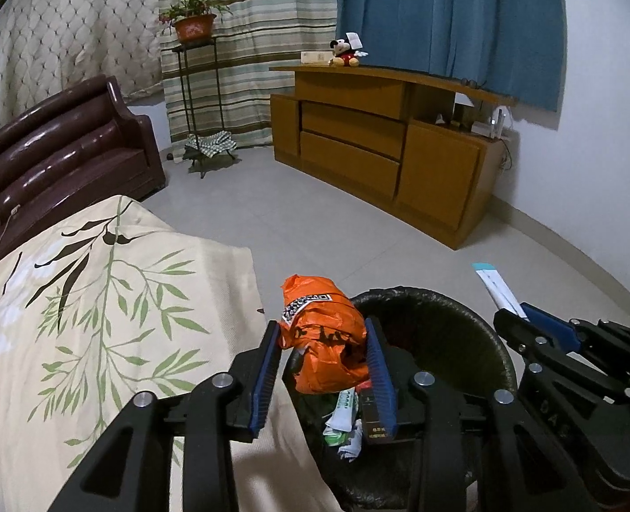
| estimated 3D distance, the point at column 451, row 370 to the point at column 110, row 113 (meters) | 2.404 |
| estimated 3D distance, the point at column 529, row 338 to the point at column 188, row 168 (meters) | 2.195 |
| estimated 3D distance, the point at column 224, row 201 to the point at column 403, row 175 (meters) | 0.964 |
